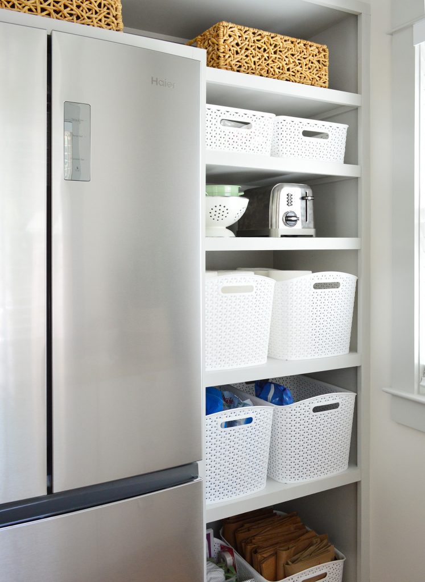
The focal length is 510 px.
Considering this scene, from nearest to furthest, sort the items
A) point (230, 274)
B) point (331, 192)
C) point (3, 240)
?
1. point (3, 240)
2. point (230, 274)
3. point (331, 192)

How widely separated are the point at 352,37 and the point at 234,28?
473 millimetres

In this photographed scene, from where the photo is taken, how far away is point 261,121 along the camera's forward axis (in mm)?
1476

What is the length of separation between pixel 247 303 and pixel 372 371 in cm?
53

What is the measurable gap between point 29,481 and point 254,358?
697mm

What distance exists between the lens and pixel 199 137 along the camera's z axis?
1.21 metres

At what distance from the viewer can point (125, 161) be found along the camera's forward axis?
1.11m

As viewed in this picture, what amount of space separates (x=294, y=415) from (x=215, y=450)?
28 cm

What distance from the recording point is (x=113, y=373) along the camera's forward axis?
111 cm

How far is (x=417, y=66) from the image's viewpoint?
1.47 metres

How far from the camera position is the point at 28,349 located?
3.36 feet

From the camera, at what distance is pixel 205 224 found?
1.34 metres

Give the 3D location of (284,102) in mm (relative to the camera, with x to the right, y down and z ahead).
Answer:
(227, -596, 1605)

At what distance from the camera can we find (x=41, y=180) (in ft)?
3.37

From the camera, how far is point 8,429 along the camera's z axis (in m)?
1.01

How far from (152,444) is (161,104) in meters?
0.77

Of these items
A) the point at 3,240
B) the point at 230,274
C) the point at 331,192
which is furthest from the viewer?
the point at 331,192

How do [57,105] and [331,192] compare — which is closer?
[57,105]

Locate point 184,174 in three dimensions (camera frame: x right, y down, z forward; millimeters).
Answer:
(-65, -272, 1187)

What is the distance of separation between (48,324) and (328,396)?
0.93 m

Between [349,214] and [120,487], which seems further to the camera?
[349,214]

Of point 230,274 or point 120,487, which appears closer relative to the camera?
point 120,487

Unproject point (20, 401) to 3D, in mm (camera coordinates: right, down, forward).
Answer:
(-385, 222, 1020)
